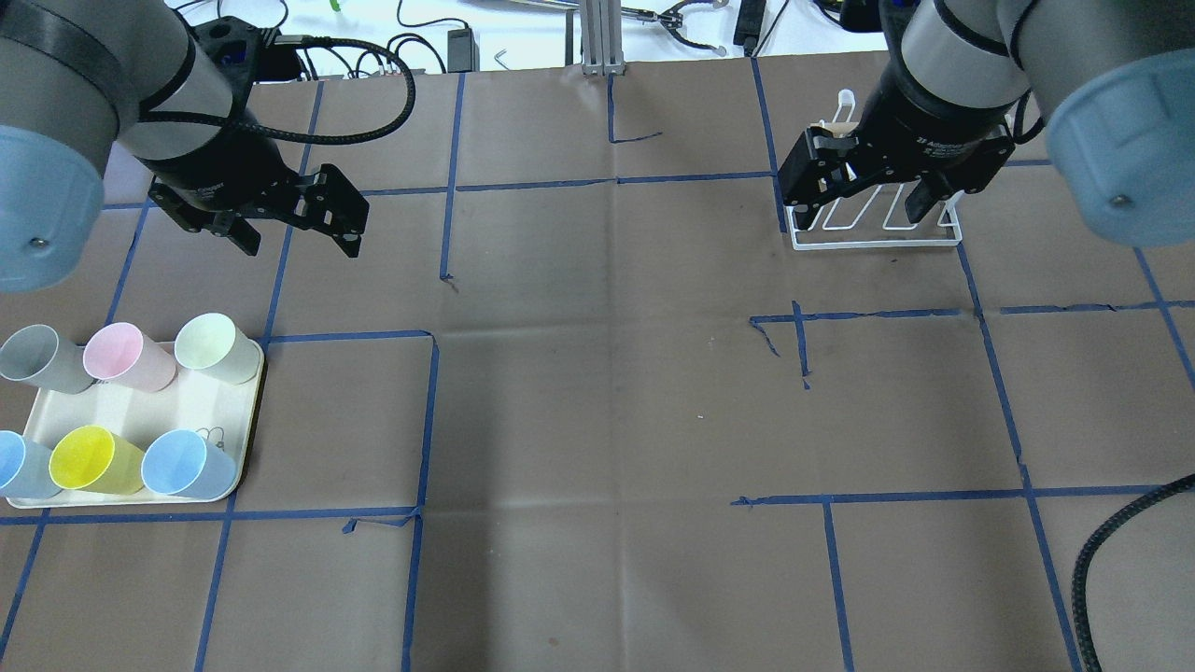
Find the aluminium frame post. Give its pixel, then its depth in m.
(600, 21), 0.975 m
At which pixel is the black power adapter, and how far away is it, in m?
(464, 53), 1.194 m
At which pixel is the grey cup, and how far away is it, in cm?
(33, 354), 86.3 cm
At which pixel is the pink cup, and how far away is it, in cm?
(119, 352), 86.1 cm
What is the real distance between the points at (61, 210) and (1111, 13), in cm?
42.0
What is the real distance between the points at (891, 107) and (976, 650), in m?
0.613
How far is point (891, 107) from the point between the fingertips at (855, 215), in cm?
15.4
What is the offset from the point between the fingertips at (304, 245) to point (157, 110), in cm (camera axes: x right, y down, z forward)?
1.1, -4.8, -20.7
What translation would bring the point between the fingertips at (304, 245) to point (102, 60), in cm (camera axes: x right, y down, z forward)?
2.8, -5.0, -27.0
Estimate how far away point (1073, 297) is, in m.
0.867
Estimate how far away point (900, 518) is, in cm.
76.5
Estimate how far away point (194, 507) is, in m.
0.808
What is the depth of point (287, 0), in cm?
130.0
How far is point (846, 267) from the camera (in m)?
0.903
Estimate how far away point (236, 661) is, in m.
0.738
